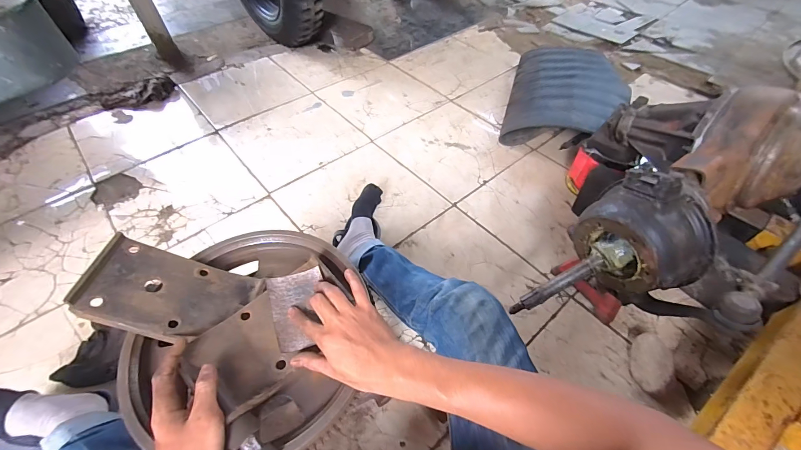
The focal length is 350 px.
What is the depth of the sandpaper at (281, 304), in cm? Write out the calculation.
Endpoints: (295, 273), (294, 352)
Actual size ≈ 10.3 cm
Size in pixels = √((295 - 294)² + (352 - 273)²) = 79 px
Distance from the camera = focal length · actual size / size in pixels = 350 · 10.3 / 79 = 45.6 cm
